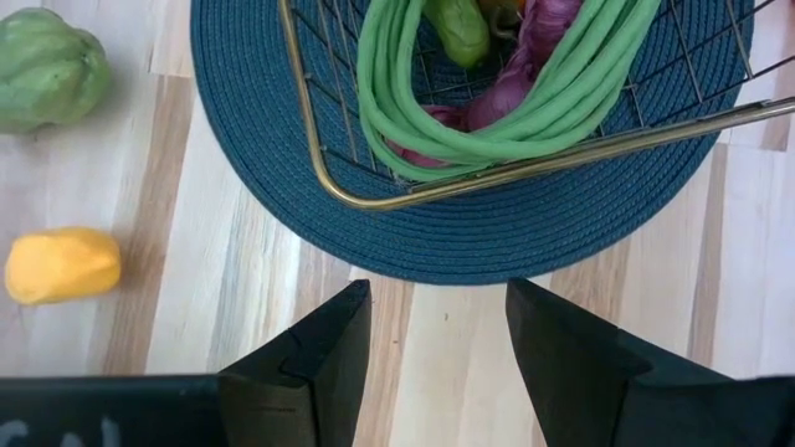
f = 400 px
Relative to the ridged green pepper at (54,62), is a rightward gripper move in the camera view a move toward or away from it?
away from

Which side edge of the image, left or right, would the small yellow fruit at (65,261) reach if pushed sideways along the longest route out?
right

After rotating the image 180 degrees, would the small yellow fruit at (65,261) be shown higher than the ridged green pepper at (54,62)?
yes

After applying np.flipud to the image, which would appear lower, the ridged green pepper at (54,62) or the small yellow fruit at (65,261)?
the ridged green pepper

If x were measured leftward from the right edge, which of the small yellow fruit at (65,261) and the image centre would have the higher x, the object or the centre?
the object

